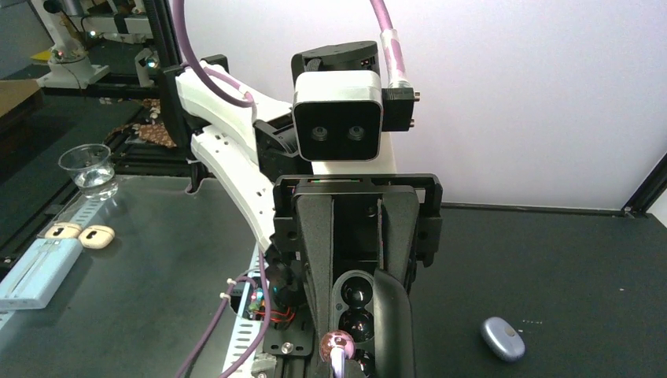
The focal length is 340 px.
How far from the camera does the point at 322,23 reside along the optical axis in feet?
1.909

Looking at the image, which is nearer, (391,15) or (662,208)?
(391,15)

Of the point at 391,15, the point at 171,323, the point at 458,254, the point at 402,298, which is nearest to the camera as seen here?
the point at 402,298

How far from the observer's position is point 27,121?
2.032m

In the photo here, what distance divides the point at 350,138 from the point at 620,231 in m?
0.799

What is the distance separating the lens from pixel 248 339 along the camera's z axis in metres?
0.490

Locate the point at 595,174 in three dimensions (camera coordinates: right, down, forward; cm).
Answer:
(59.6, -3.5, 75.6)

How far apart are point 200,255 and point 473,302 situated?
47.4 centimetres

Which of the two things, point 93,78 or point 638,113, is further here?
point 93,78

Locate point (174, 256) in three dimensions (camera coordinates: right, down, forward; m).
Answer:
(-0.275, 0.117, 0.601)

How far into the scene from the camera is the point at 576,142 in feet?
2.325

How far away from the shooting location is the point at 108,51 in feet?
3.979

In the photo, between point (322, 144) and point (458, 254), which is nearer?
point (322, 144)

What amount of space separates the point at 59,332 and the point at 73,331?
0.063 feet

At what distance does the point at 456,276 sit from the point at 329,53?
1.603ft

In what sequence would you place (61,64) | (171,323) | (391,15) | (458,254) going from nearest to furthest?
(171,323), (391,15), (458,254), (61,64)

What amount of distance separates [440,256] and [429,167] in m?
0.220

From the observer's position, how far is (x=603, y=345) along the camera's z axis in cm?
50.5

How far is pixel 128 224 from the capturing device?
657 millimetres

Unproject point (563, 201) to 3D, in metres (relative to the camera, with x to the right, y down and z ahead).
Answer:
(0.561, 0.028, 0.810)

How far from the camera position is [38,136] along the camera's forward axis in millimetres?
1954

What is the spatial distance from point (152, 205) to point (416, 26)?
0.613 meters

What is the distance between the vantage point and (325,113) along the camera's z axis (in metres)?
0.156
